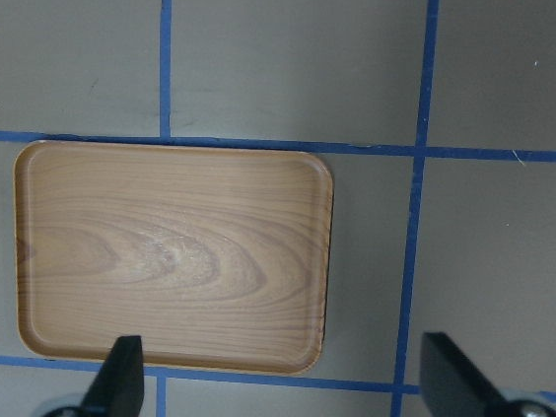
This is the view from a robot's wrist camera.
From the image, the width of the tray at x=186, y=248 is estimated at 31.4 cm.
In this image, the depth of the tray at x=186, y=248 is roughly 45.9 cm.
